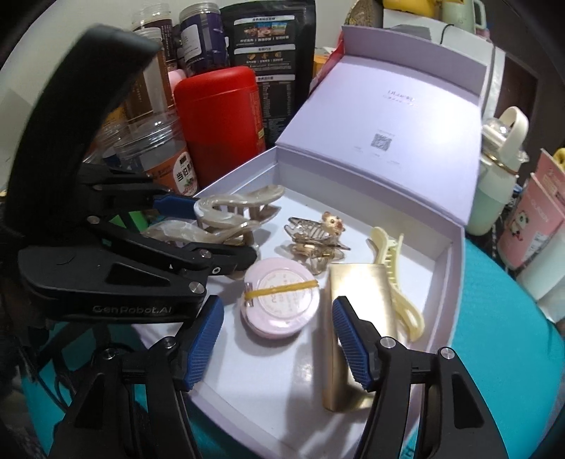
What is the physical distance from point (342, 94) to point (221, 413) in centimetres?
32.6

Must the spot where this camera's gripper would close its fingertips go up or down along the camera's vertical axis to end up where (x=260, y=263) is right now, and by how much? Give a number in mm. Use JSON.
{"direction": "up", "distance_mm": 20}

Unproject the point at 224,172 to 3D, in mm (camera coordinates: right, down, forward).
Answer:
(-65, -82, 246)

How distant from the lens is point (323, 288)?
0.583ft

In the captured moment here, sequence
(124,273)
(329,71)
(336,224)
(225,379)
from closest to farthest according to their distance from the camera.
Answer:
(124,273)
(225,379)
(336,224)
(329,71)

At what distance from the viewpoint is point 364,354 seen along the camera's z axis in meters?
0.072

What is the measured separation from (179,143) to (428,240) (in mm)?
279

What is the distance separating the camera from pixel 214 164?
0.778 feet

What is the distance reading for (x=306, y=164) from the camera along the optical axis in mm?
225

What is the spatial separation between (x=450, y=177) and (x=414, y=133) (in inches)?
2.40

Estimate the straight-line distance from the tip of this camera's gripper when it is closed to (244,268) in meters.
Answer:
0.035

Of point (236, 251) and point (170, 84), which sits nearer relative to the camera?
point (236, 251)

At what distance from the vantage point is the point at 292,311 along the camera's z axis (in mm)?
132

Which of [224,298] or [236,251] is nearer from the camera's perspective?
[236,251]

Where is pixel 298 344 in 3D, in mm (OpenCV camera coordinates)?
(15, 77, 148)

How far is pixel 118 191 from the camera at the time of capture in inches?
4.31

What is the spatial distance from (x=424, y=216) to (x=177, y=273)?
0.203 meters

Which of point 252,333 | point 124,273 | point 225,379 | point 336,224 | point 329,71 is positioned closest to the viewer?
point 124,273

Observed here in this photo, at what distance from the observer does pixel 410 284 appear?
175 mm

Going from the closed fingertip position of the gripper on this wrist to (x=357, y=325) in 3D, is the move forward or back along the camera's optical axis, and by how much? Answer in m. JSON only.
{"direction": "back", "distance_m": 0.040}

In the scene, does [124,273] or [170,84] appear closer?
[124,273]

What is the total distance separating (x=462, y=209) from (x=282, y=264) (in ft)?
0.573

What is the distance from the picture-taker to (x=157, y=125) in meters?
0.177

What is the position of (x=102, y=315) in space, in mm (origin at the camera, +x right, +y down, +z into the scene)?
(-65, 28, 57)

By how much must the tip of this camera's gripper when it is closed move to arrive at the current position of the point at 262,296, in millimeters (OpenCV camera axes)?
(-11, -1, 7)

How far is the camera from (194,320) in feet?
0.299

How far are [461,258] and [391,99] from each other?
0.644 feet
